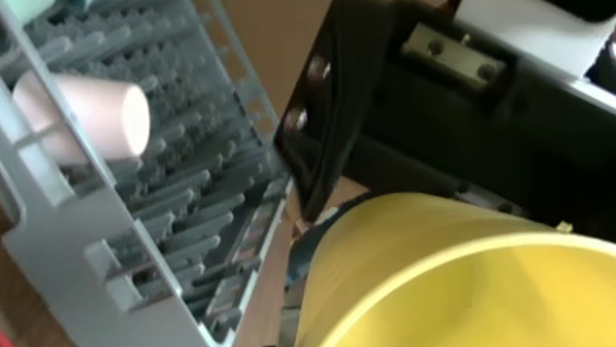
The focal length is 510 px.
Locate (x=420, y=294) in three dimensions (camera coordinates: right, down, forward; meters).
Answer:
(0.033, 0.036, 0.149)

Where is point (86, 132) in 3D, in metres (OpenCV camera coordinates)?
(-0.160, -0.029, 0.365)

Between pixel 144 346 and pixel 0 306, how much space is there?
0.351 feet

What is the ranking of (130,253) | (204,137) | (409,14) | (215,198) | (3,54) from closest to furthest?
(409,14) → (3,54) → (130,253) → (215,198) → (204,137)

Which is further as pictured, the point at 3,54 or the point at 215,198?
the point at 215,198

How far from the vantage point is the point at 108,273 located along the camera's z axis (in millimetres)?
376

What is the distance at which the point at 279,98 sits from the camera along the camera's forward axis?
0.867 meters

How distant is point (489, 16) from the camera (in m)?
0.174

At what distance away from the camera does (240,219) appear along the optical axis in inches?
23.75

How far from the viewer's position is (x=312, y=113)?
0.564 ft

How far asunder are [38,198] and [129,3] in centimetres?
34.0

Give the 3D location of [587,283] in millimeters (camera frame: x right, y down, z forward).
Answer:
(63, 25, 115)

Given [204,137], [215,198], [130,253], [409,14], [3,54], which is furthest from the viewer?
[204,137]

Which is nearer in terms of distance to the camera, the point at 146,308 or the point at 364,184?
the point at 364,184

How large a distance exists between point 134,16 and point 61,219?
0.343m

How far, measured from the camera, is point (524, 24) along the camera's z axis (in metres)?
0.173

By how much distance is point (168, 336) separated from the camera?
15.25 inches

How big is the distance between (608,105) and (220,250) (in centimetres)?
44.7

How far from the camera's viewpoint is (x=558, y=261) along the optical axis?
118 mm

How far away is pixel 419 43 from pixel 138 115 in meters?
0.267

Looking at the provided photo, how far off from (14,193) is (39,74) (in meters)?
0.091

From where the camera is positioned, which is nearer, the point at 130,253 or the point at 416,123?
the point at 416,123

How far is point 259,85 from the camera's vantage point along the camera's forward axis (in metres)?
0.806
